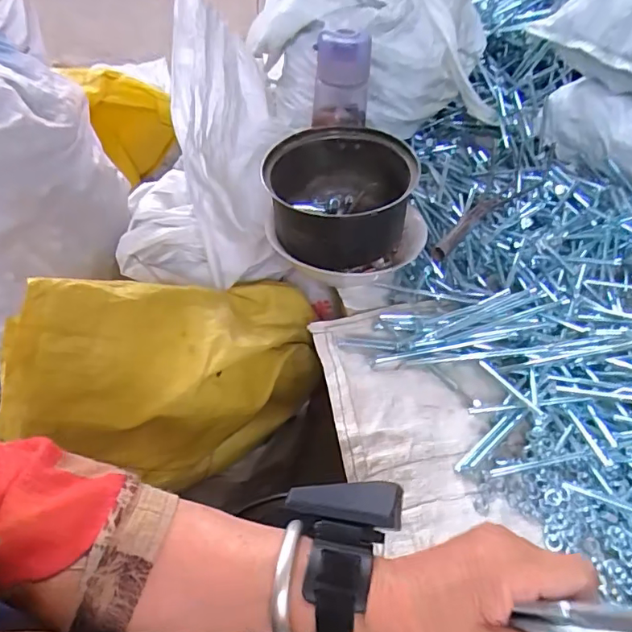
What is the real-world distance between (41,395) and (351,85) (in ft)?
1.703

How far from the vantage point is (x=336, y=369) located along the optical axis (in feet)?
1.762

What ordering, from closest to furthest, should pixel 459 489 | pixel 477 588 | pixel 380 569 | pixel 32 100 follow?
1. pixel 477 588
2. pixel 380 569
3. pixel 459 489
4. pixel 32 100

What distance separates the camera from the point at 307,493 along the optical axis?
33.0 centimetres

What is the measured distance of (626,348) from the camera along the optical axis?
0.535 metres

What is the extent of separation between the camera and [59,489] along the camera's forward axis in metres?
0.287

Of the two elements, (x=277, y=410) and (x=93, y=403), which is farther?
(x=277, y=410)

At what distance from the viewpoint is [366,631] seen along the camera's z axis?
0.267 metres

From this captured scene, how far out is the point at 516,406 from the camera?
508 mm

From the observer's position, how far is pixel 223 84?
2.188ft

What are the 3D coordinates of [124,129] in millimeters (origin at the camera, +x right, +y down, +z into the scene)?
(-337, -327, 925)

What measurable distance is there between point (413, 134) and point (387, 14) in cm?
21.1

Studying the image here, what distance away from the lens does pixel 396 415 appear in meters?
0.497

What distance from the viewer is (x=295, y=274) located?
76.3cm

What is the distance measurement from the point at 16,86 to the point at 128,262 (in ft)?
0.704

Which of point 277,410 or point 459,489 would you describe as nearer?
point 459,489

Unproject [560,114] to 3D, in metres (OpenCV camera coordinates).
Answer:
(0.415, -0.341, 0.906)

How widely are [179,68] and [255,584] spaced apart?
0.578 meters

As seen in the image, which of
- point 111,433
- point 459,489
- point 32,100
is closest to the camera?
point 459,489

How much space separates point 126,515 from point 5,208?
40.2cm

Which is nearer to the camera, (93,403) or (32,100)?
(93,403)

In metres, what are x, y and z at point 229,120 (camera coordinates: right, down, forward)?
(-0.112, -0.254, 0.687)

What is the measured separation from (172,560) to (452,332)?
14.84 inches
